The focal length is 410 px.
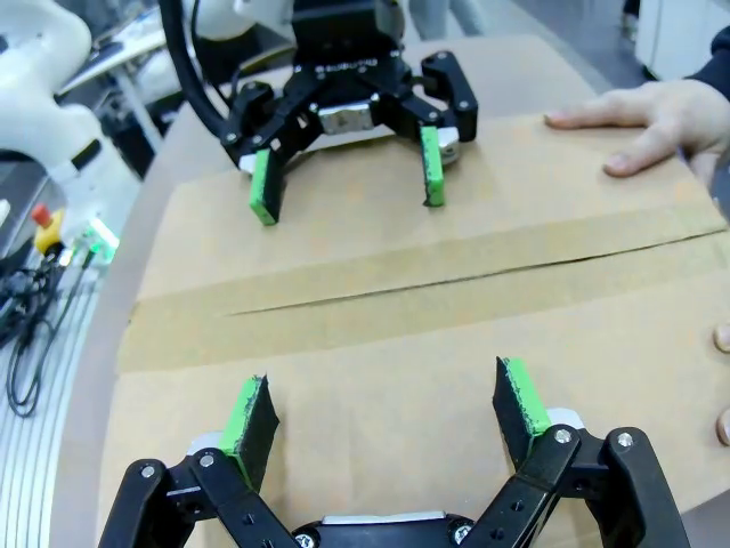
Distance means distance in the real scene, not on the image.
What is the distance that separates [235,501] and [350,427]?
6.5cm

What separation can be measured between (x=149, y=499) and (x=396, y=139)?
0.765ft

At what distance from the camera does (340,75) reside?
23.4 centimetres

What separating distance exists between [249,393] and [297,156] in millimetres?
176

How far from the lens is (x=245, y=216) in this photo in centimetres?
23.1

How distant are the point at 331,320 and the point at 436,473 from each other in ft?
0.254

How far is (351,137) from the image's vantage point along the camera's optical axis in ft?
0.857

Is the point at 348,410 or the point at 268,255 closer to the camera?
the point at 348,410

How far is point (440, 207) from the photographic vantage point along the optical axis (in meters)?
0.209

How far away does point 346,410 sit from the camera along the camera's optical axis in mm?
142

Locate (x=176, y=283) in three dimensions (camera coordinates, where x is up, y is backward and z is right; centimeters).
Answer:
(0.0, -19.7, -9.6)

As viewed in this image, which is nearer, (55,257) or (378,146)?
(378,146)

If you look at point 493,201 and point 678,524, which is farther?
point 493,201

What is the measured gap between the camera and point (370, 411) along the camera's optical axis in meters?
0.141

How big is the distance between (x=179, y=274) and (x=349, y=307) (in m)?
0.094

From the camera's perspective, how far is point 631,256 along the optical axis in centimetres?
16.9

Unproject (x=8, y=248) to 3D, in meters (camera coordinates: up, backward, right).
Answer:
(0.236, -2.073, -2.429)

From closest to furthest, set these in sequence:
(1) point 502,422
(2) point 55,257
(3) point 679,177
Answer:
(1) point 502,422
(3) point 679,177
(2) point 55,257

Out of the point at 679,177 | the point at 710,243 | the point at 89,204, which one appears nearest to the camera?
the point at 710,243

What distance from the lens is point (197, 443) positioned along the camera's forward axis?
4.05 inches

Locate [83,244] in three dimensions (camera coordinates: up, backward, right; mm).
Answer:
(62, -571, -460)

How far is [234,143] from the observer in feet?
0.736

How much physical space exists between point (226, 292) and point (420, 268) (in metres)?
0.092
